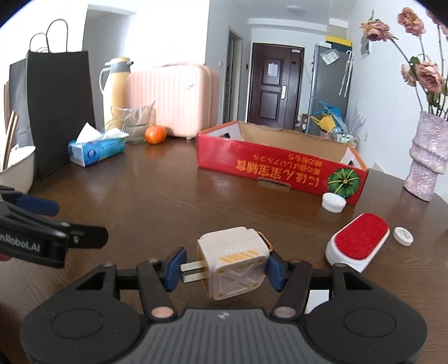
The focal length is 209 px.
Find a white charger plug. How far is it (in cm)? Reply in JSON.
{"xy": [233, 264], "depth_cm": 11.2}
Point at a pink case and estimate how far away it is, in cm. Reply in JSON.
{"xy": [170, 97], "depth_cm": 55.2}
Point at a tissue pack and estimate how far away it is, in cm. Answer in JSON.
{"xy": [97, 150], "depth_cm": 41.9}
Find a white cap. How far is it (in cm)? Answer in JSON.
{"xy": [333, 202], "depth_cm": 29.8}
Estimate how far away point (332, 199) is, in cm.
30.6
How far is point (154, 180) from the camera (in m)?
0.361
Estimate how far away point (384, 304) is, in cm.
4.9
